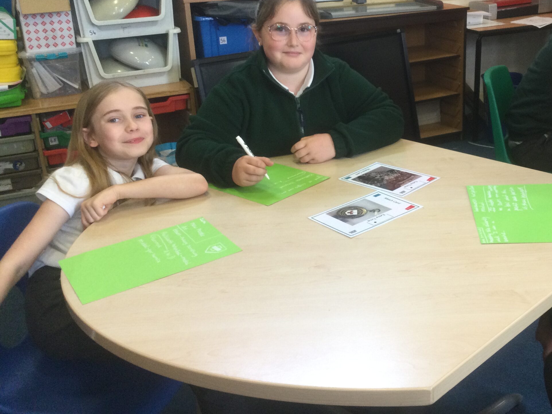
how long is the thing, the eyeglasses with clear frames located at (286,32)
[m] Answer: around 0.12 m
I need to know which is nearer the camera, the white egg-shaped object located at (138,52) or the eyeglasses with clear frames located at (286,32). Answer: The eyeglasses with clear frames is closer.
I want to know how far the cardboard box located at (44,15) is from the camera. [m] Answer: That's 2.76 m.
